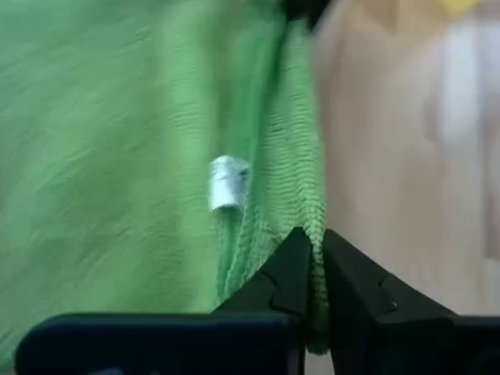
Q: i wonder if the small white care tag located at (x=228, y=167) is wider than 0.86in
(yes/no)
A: No
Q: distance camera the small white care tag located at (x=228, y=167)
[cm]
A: It's about 11.8cm away.
